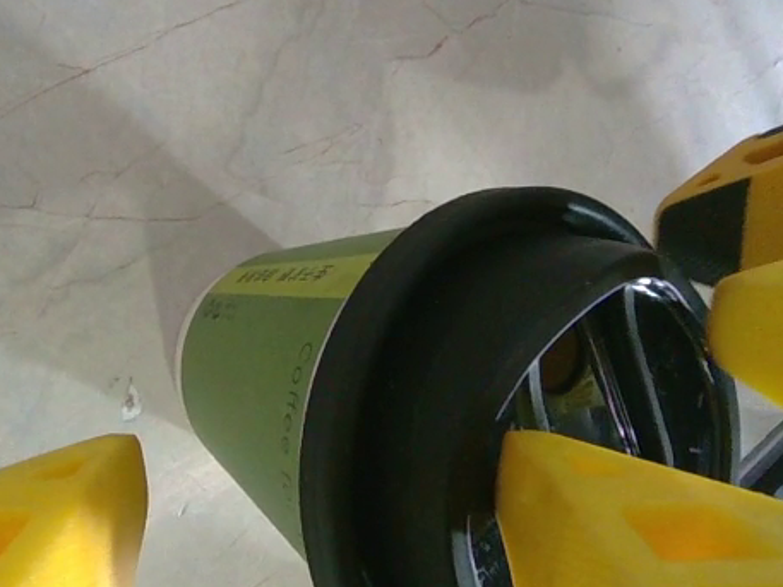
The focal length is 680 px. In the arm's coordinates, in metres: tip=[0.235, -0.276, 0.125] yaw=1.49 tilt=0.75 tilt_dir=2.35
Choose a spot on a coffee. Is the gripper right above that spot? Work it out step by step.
Coffee: pixel (264, 377)
Spot straight below the gripper: (318, 469)
Error right in the image ≈ 0.011 m, after correcting for the viewing angle (in raw pixels, the point is left of the landing spot)
Error up in the image ≈ 0.007 m
Image right, in the arm's axes = (cos(yaw), sin(yaw)) = (cos(1.49), sin(1.49)) = (0.081, 0.997)
Image up, in the arm's axes = (-sin(yaw), cos(yaw)) = (-0.997, 0.081)
Move = error right × image right + error up × image up = 0.011 × (0.081, 0.997) + 0.007 × (-0.997, 0.081) = (-0.006, 0.012) m
Goal = tip + move = (0.235, -0.276) + (-0.006, 0.012) = (0.229, -0.264) m
Distance to move = √((-0.006)² + 0.012²) = 0.013 m
Lined up (within 0.02 m)? 0.013 < 0.02, so yes
